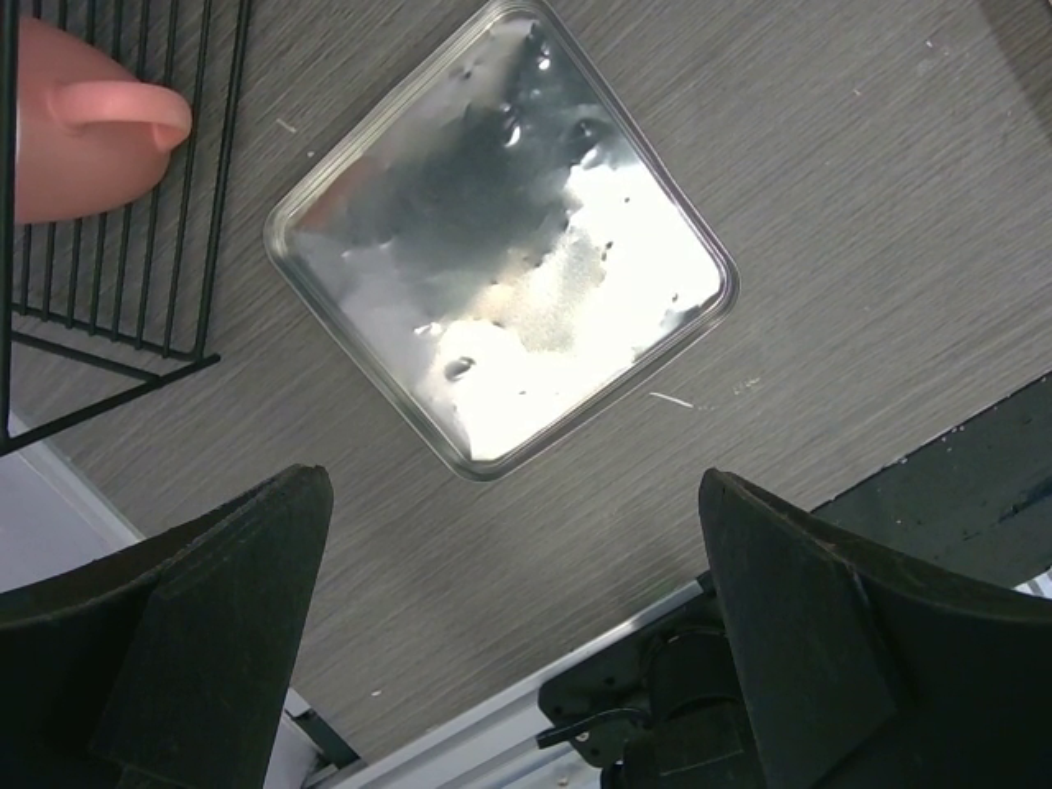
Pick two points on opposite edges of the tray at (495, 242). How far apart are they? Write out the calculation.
Actual size ≈ 18.9 cm
Edge pixels: (385, 101), (615, 397)
Size in pixels = √((615 − 385)² + (397 − 101)²) = 375 px
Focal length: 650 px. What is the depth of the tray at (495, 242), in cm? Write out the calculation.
Depth = focal length × actual size ÷ size in pixels = 650 × 18.9 ÷ 375 = 32.8 cm
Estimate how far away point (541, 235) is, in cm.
32.6
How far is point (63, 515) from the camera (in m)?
0.404
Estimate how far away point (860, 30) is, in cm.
28.8
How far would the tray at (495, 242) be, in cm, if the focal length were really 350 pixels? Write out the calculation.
Depth = focal length × actual size ÷ size in pixels = 350 × 18.9 ÷ 375 = 17.6 cm
